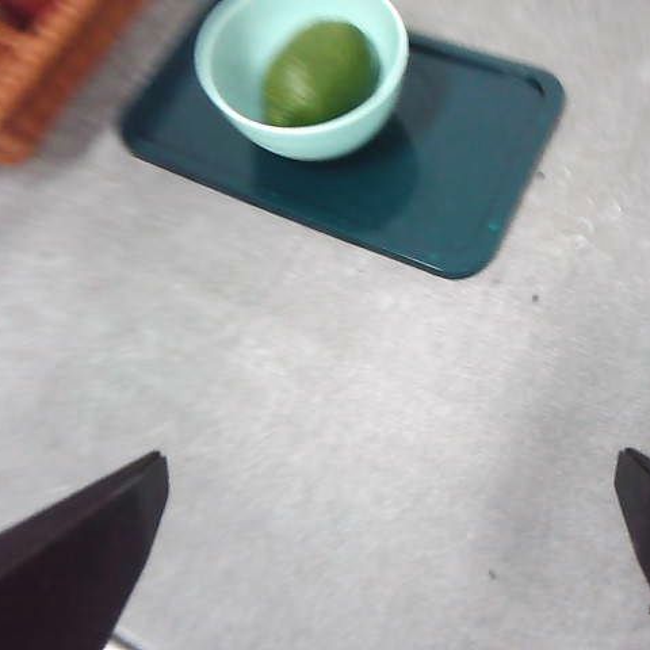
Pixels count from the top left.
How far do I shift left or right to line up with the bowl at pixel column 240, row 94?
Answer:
left 9 centimeters
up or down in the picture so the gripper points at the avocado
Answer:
up
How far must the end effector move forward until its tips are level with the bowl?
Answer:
29 centimeters
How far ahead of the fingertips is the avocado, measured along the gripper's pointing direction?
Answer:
28 centimeters
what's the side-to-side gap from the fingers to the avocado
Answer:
left 4 centimeters
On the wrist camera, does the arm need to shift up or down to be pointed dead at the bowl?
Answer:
up
